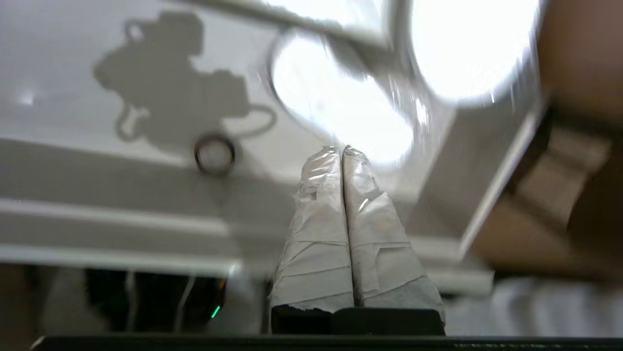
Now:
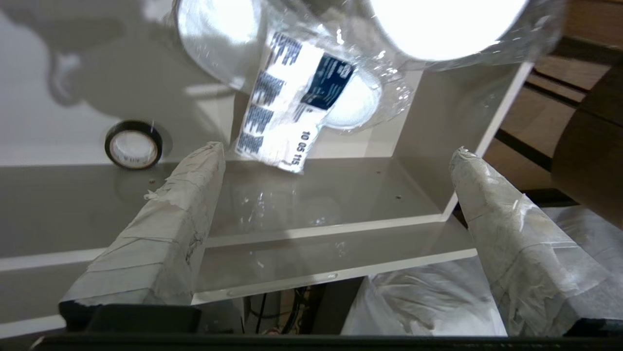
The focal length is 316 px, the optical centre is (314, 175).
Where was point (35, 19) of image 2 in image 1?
[179, 56]
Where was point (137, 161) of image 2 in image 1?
[215, 166]
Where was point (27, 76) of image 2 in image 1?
[161, 93]
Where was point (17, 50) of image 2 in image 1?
[161, 75]
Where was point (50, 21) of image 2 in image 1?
[187, 58]
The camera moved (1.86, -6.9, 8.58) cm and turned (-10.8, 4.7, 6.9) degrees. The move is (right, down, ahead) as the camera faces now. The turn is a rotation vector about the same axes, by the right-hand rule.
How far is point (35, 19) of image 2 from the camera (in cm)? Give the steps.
Same point in image 1: (179, 56)
Lens distortion: small
Corrected for the turn = (179, 56) rotated by (10.8, -4.7, -6.9) degrees = (113, -3)
Disparity in x = 113 - 35 = 78 px
Pixels from centre = 113 - 314 = -201 px
Depth = (focal length × move right - pixels from centre × move ahead) / disparity = (316 × 1.86 - (-201) × 8.58) / 78 = (587.76 - (-1724.58)) / 78 = 2312.34 / 78 = 29.6 cm
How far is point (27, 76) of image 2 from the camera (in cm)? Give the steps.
Same point in image 1: (161, 93)
Lens distortion: small
Corrected for the turn = (161, 93) rotated by (10.8, -4.7, -6.9) degrees = (102, 43)
Disparity in x = 102 - 27 = 75 px
Pixels from centre = 102 - 314 = -212 px
Depth = (focal length × move right - pixels from centre × move ahead) / disparity = (316 × 1.86 - (-212) × 8.58) / 75 = (587.76 - (-1818.96)) / 75 = 2406.72 / 75 = 32.1 cm
